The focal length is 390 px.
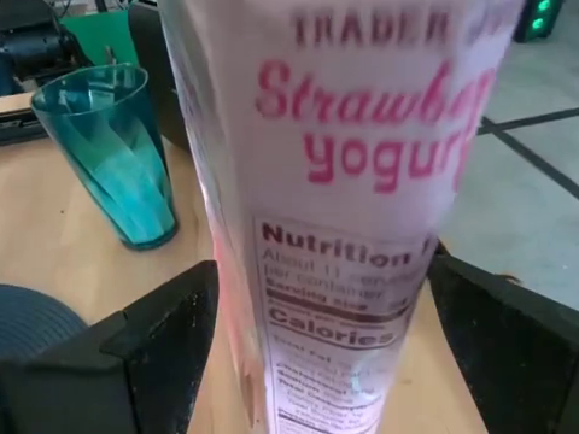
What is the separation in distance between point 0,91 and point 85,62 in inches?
65.38

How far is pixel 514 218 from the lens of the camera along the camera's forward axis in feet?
5.132

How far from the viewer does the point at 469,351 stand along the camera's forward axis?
0.288ft

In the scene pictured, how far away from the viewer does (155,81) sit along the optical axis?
46.3cm

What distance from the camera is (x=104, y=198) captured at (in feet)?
1.113

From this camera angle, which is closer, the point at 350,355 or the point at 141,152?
the point at 350,355

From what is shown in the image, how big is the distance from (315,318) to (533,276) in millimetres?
1513

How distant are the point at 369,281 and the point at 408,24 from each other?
0.048 metres

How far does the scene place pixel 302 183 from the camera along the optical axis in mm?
69

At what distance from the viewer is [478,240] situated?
4.872ft

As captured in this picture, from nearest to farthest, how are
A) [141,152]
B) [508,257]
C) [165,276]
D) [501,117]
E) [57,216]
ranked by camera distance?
1. [141,152]
2. [165,276]
3. [57,216]
4. [508,257]
5. [501,117]

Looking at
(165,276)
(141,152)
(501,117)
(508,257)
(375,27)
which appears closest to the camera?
(375,27)

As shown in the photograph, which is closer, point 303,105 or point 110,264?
point 303,105

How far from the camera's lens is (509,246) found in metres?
1.451

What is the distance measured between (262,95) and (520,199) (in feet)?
6.108

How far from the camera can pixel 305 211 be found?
0.072 m

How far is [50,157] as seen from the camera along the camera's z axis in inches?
22.21

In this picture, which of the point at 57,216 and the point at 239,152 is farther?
the point at 57,216

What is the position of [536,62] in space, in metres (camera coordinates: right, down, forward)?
(1.675, -1.053, 2.658)

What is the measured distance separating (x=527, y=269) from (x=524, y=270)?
1.6 centimetres

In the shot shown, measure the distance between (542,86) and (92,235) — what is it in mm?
2769

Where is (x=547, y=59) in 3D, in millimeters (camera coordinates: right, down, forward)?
(1760, -1076, 2675)

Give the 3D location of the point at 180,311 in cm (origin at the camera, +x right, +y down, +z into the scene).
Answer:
(-2.2, 1.9, 7.7)
